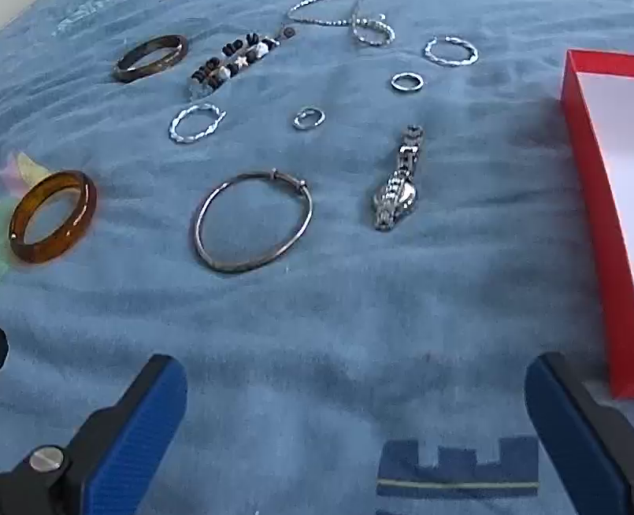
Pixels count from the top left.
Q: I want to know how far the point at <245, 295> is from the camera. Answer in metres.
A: 0.233
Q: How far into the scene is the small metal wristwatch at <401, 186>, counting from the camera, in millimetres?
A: 249
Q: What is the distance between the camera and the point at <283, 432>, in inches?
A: 7.4
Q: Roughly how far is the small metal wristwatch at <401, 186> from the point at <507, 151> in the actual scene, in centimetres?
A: 6.5
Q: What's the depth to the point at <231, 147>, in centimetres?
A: 30.6
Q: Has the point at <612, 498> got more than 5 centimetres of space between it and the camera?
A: yes
